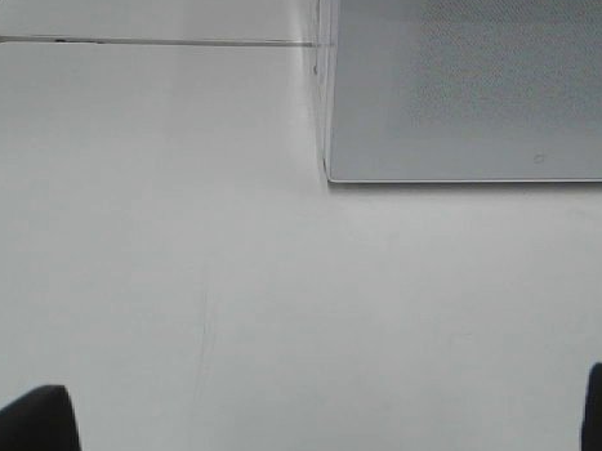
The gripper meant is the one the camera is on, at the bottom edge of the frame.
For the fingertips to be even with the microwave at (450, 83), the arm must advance 35.1 cm.
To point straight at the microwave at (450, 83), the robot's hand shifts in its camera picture up.
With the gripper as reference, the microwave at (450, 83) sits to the right.
